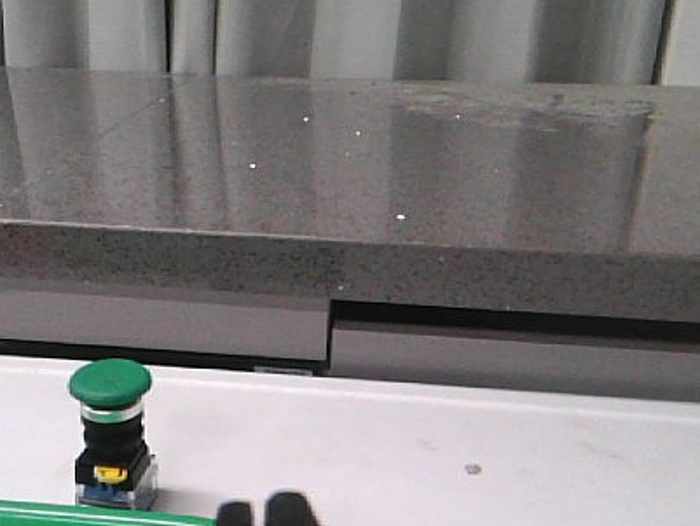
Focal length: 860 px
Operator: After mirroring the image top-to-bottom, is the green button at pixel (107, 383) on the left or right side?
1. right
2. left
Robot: 2
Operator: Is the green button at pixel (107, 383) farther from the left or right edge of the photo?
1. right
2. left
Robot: 1
